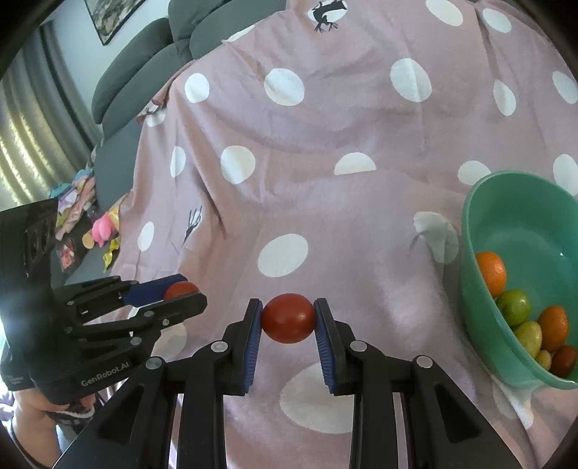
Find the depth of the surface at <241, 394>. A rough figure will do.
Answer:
Looking through the camera, the surface at <241, 394> is about 0.07 meters away.
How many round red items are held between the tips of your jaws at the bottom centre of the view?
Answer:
Just one
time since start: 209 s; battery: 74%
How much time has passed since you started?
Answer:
209 seconds have passed since I started.
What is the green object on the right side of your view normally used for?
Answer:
It is a bowl, normally used for holding or serving food.
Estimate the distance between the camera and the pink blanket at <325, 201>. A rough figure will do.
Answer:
In camera coordinates, the pink blanket at <325, 201> has a depth of 0.31 meters.
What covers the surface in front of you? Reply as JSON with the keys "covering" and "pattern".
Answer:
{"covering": "pink blanket", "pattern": "white polka dots with some dark deer figures"}
